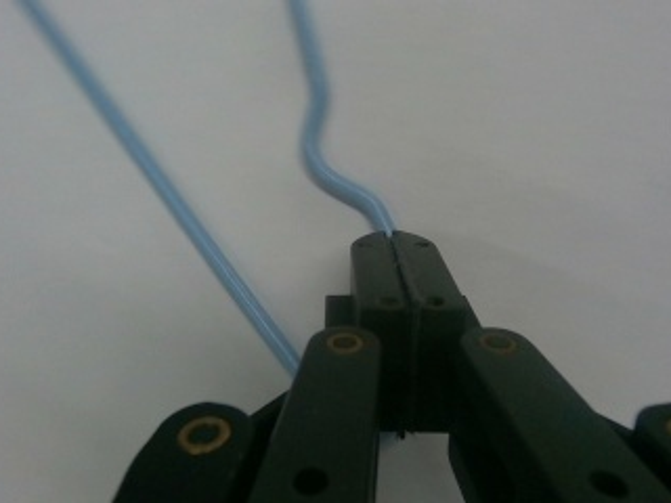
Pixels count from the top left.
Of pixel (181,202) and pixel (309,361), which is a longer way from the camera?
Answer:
pixel (181,202)
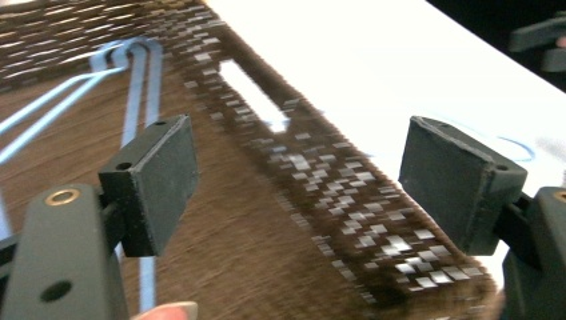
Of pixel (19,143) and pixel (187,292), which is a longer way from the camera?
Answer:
pixel (19,143)
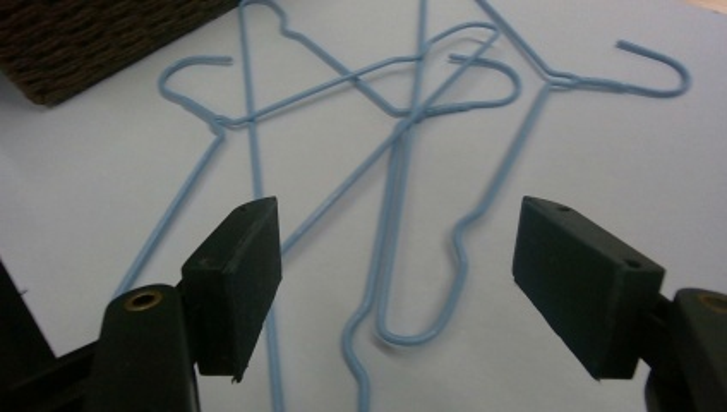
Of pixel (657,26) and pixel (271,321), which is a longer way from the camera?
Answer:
pixel (657,26)
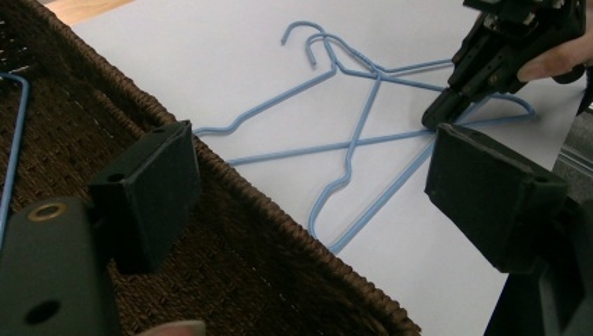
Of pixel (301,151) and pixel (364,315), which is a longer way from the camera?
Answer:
pixel (301,151)
